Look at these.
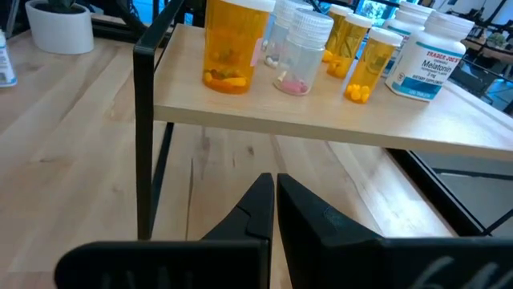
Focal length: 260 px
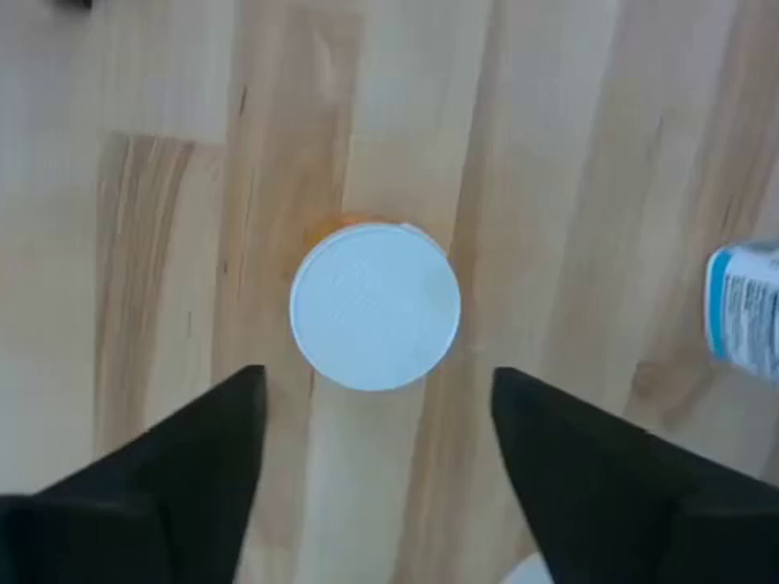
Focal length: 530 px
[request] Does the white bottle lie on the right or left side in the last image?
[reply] Right
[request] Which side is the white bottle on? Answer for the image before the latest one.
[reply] Right
